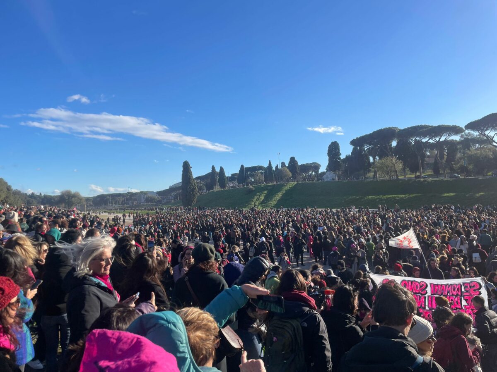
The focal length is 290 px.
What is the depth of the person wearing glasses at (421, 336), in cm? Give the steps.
Endpoints: (422, 317), (422, 356)
Physical size ≈ 34.6 cm
Size in the image = 356 - 317 = 39 px
Depth = focal length * physical size / size in the image = 290 * 34.6 / 39 = 257.3 cm
